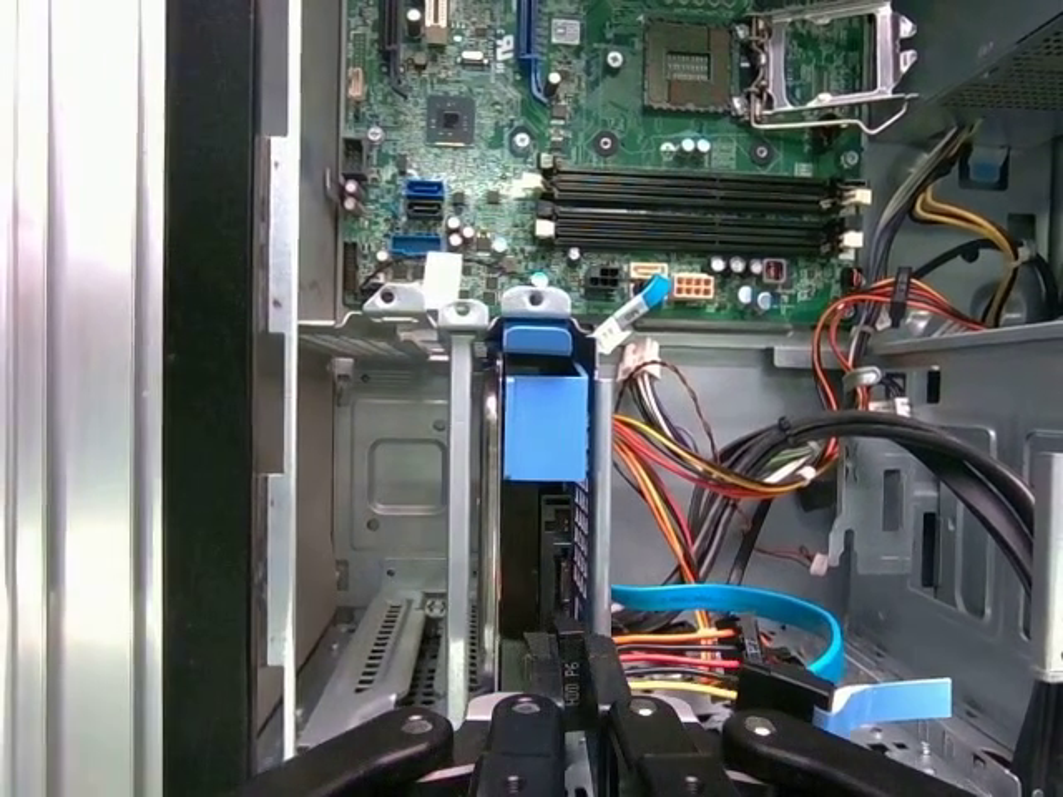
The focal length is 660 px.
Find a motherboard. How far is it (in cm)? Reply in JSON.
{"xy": [567, 145], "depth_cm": 30.3}
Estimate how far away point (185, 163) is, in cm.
14.0
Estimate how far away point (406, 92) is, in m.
0.296
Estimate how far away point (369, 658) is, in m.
0.235
